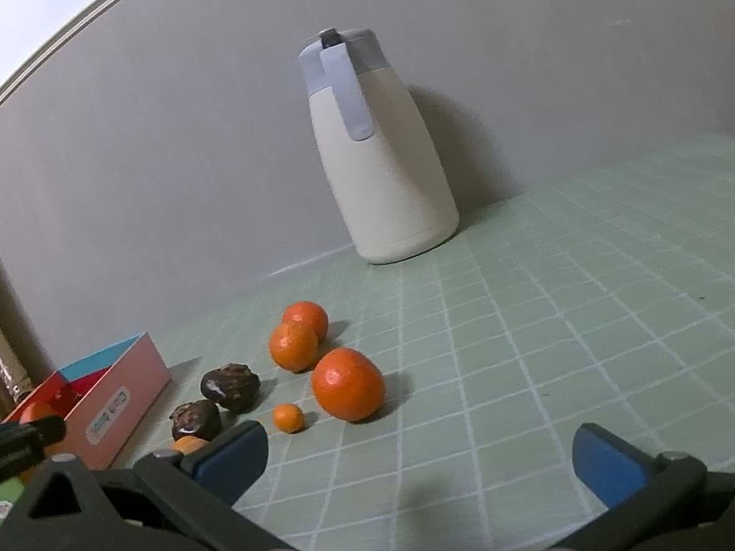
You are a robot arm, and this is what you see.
Would the camera flash's light be weaker by the time it reached the cream thermos jug @ (378, 155) than at the small orange fruit @ (347, 383)?
(A) no (B) yes
B

For a close-range photo scan at the same distance, which of the cream thermos jug @ (378, 155) or the small orange fruit @ (347, 383) would take more shots to cover completely?
(A) the small orange fruit (B) the cream thermos jug
B

Holding which one near the lens would let the robot see less of the scene, the small orange fruit @ (347, 383) or the cream thermos jug @ (378, 155)?
(A) the cream thermos jug (B) the small orange fruit
A

Suppose a person claims the grey-blue lid @ (361, 41) is farther from the lens than the small orange fruit @ (347, 383). Is that person right or wrong?
(A) right (B) wrong
A

